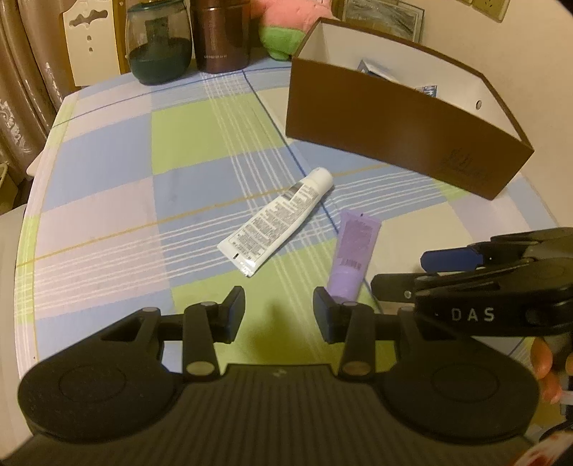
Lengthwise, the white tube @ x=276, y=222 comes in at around 138 mm.
